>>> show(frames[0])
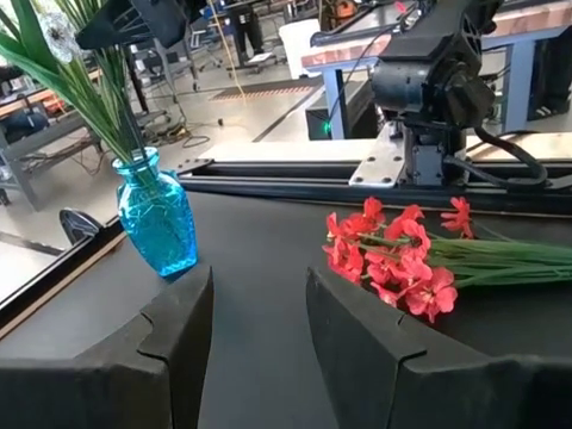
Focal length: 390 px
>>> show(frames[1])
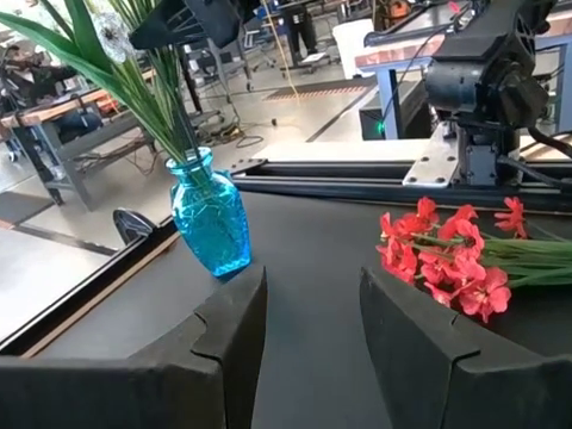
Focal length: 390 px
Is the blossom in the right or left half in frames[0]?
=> Left.
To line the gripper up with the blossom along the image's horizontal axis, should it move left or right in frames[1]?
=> Left.
